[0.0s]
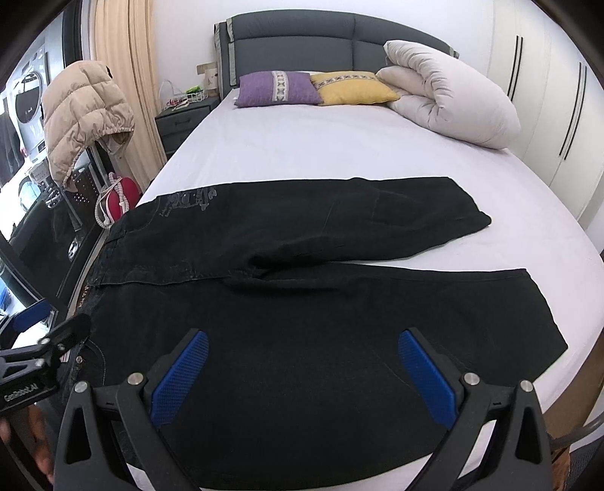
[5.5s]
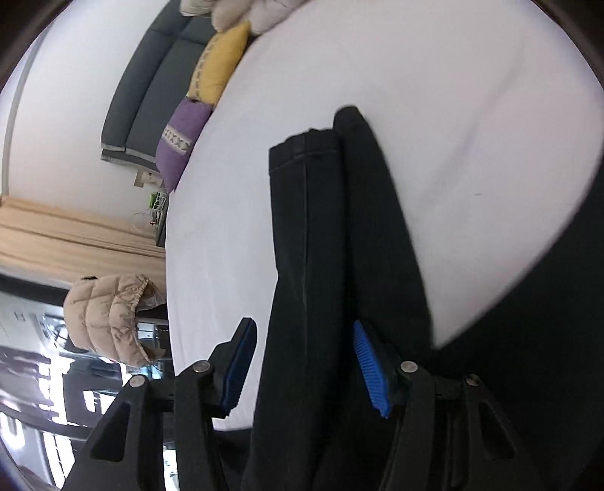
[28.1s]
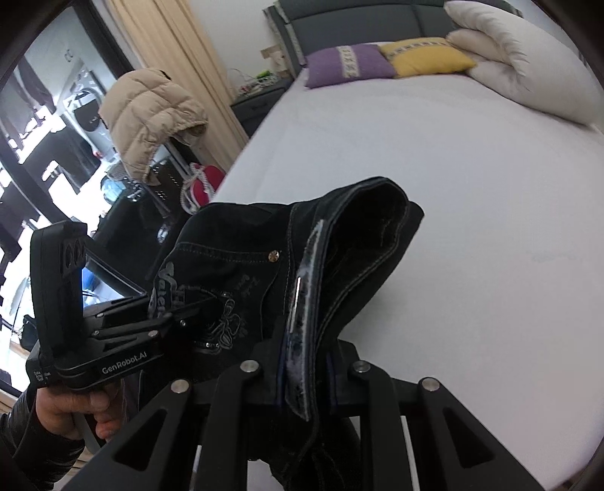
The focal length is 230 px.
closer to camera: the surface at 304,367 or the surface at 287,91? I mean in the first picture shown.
surface at 304,367
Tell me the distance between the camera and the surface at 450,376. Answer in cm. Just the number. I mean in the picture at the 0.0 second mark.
6.5
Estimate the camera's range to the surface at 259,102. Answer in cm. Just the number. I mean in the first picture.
91.8
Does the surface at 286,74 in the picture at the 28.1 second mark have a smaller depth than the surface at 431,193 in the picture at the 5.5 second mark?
No.
